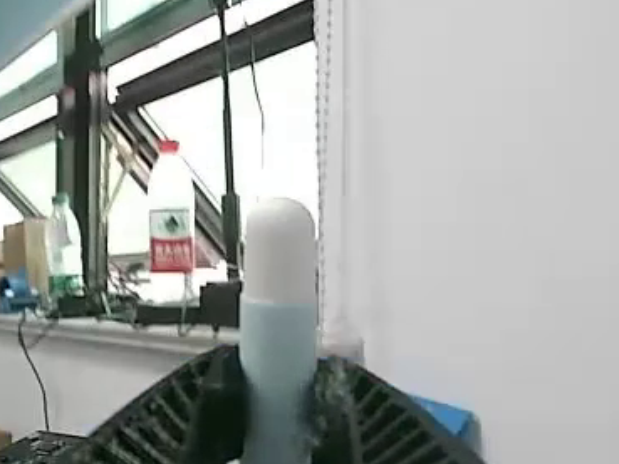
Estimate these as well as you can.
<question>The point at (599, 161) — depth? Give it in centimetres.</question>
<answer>Maybe 55.4 centimetres.</answer>
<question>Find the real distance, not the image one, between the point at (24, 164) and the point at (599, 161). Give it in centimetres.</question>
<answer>Straight line: 218.8 centimetres.</answer>
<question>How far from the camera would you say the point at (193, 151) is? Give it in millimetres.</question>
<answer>Around 1530 millimetres.</answer>
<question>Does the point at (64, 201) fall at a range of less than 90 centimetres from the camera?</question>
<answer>No</answer>
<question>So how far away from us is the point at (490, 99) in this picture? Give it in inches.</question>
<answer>That's 25.1 inches.</answer>
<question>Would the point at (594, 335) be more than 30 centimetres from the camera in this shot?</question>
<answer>Yes</answer>
